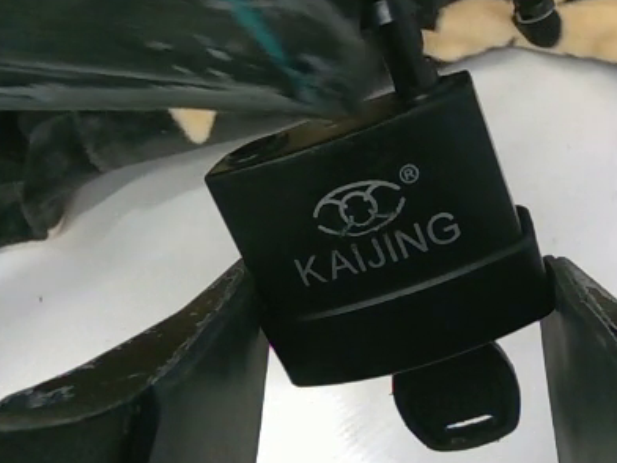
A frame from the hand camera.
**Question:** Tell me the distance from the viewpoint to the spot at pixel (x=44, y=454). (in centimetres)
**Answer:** 5.7 centimetres

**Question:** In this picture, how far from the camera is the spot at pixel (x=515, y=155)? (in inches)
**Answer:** 14.4 inches

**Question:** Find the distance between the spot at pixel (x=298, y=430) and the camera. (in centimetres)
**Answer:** 32.9 centimetres

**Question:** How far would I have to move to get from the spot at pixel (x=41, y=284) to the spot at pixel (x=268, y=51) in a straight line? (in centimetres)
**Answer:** 32.5 centimetres

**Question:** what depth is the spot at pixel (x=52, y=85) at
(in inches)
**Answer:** 4.5 inches

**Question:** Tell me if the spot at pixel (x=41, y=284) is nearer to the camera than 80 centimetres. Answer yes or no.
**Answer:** Yes

